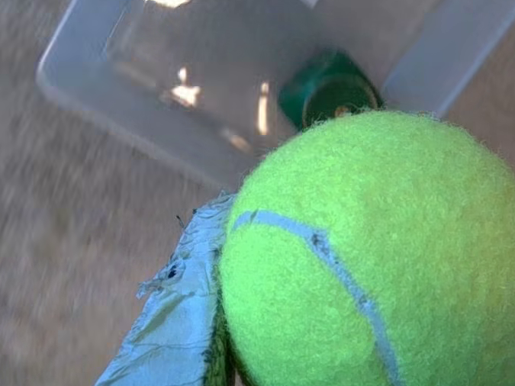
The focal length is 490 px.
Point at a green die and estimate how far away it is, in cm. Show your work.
Position in the image: (326, 94)
Opposite edges: (293, 124), (362, 71)
Span in the image = √((362 - 293)² + (124 - 71)²) = 87 px
Real span ≈ 4.9 cm
Depth = focal length · real span / span in the image = 490 · 4.9 / 87 = 27.6 cm
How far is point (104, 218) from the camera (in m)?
0.327
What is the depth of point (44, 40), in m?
0.281
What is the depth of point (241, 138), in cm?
32.3
